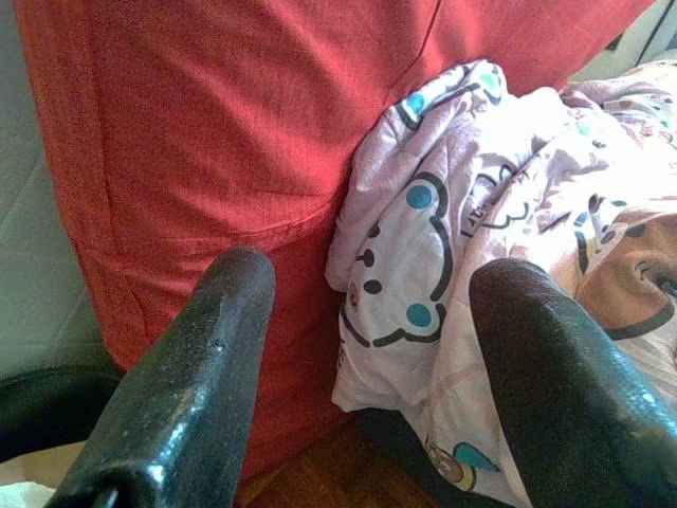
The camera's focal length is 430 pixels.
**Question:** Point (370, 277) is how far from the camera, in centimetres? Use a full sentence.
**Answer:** In camera coordinates, point (370, 277) has a depth of 47.5 cm.

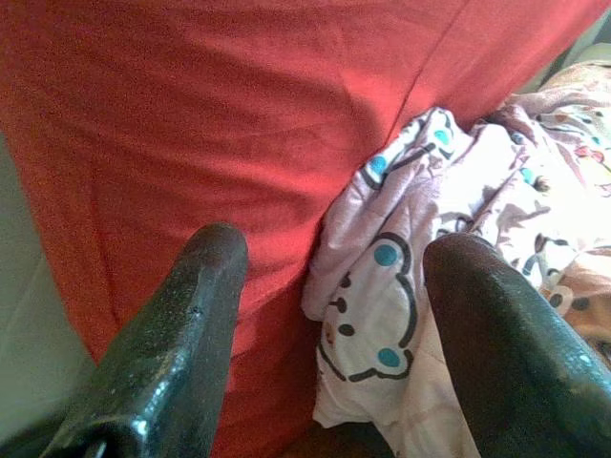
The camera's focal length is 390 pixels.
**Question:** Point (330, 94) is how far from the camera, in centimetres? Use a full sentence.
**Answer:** In camera coordinates, point (330, 94) has a depth of 22.0 cm.

